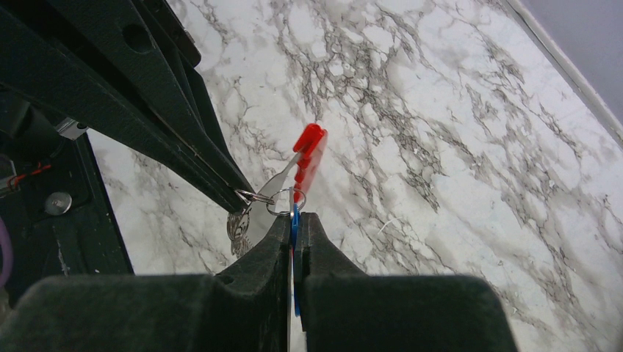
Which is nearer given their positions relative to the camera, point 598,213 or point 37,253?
point 37,253

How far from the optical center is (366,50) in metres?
0.503

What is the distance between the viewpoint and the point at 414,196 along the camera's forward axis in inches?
17.05

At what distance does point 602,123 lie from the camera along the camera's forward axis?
0.500 metres

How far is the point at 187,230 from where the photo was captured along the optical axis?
39.4 centimetres

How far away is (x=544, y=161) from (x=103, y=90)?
0.549m

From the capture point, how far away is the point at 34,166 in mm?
396

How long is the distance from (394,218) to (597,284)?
28.3cm

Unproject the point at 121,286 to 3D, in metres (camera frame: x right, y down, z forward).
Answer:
(-0.021, 0.012, 0.034)

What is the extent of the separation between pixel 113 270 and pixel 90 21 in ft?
1.180

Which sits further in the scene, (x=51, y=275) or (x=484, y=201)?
(x=484, y=201)

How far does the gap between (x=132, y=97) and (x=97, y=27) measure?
0.025 meters

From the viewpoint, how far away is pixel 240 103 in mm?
455

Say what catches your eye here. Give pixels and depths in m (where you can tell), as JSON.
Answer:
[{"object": "keyring", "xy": [309, 153]}, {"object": "blue key", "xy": [294, 215], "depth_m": 0.137}]

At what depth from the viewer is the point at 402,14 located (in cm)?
53.4

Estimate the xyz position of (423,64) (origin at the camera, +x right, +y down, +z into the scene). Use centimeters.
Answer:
(17.5, -18.2, 50.5)

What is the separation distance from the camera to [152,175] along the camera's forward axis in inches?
16.23

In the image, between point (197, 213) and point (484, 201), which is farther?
point (484, 201)
